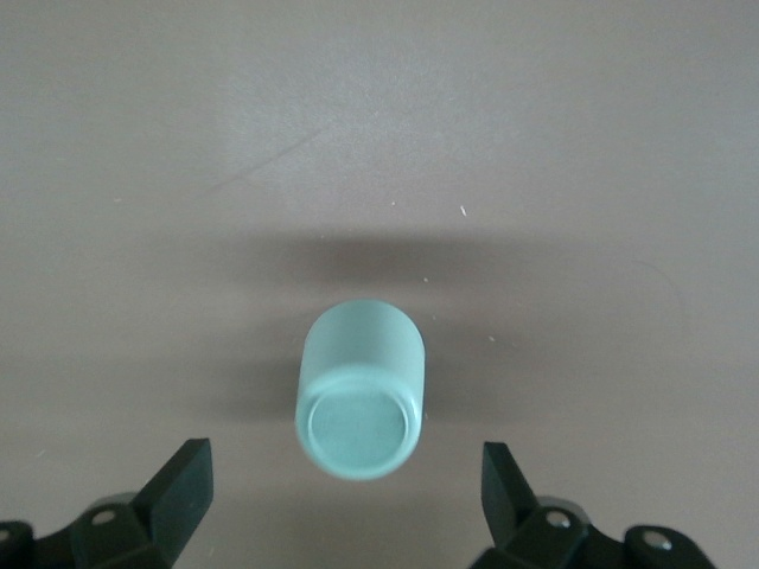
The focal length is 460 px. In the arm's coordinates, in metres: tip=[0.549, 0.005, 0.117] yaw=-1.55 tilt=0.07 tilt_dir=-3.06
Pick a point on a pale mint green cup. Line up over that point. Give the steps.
Pale mint green cup: at (362, 366)
Going straight down, the gripper lands at: (356, 411)
Gap right in the picture ≈ 0.002 m
Gap up in the picture ≈ 0.018 m
Picture right, in the arm's axes = (cos(yaw), sin(yaw)) = (cos(-1.55), sin(-1.55)) = (0.021, -1.000)
Picture up, in the arm's axes = (-sin(yaw), cos(yaw)) = (1.000, 0.021)
Move = gap right · picture right + gap up · picture up = 0.002 · (0.021, -1.000) + 0.018 · (1.000, 0.021) = (0.018, -0.002) m
Goal = tip + move = (0.549, 0.005) + (0.018, -0.002) = (0.567, 0.003) m
Length of the move = √(0.018² + (-0.002)²) = 0.018 m
Lined up already (within 0.02 m)? 0.018 < 0.02, so yes
